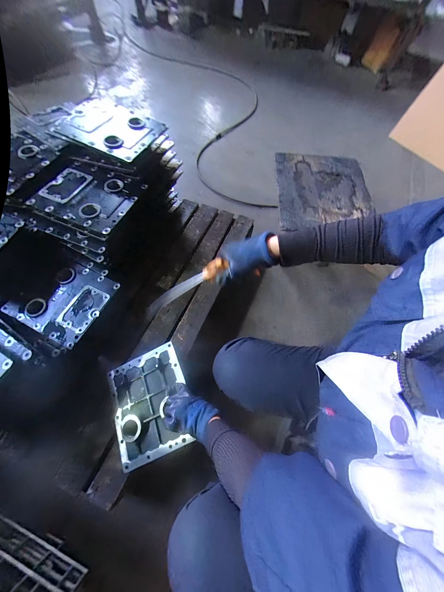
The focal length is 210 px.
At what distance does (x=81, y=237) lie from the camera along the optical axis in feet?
1.995

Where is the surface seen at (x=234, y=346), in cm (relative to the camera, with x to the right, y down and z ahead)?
(2.4, 9.7, 41.3)

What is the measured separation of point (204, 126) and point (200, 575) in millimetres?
2140

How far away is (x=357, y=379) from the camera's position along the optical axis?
0.186 m

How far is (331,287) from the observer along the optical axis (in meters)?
0.896

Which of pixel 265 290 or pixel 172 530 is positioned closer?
pixel 172 530

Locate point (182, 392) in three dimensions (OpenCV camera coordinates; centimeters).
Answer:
(-9.5, 23.5, 52.0)

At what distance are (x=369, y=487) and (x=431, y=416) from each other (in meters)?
0.086

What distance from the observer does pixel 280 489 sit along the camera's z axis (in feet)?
0.673

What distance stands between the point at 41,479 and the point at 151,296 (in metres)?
0.555

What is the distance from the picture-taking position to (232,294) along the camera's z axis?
906 millimetres

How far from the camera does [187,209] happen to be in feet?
3.125

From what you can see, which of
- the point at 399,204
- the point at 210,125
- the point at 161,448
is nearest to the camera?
the point at 161,448

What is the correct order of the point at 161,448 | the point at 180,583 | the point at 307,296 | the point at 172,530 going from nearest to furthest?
the point at 180,583
the point at 172,530
the point at 161,448
the point at 307,296

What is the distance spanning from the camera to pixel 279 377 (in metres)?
0.383

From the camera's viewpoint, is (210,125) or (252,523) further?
(210,125)

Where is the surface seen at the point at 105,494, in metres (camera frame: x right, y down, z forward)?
(-0.284, 0.479, 0.517)

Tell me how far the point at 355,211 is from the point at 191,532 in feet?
3.050

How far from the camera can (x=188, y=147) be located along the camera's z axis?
1.347 meters

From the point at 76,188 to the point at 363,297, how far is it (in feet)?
3.572

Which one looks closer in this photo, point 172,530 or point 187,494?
point 172,530

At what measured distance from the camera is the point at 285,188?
0.799 metres

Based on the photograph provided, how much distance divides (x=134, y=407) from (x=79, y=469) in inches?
7.30
